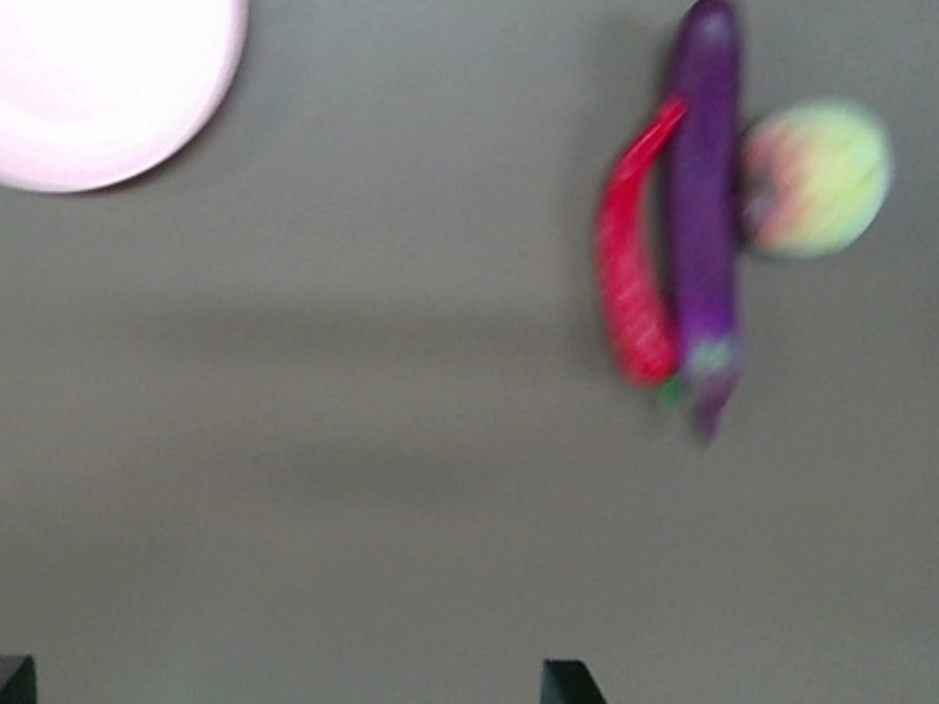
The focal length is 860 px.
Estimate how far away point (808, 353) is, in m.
0.519
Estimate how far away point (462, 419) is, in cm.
52.9
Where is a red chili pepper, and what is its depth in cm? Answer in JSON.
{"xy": [634, 306], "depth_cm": 48.7}
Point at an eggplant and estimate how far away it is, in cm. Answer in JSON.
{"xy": [698, 174], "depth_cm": 45.6}
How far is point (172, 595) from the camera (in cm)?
56.1
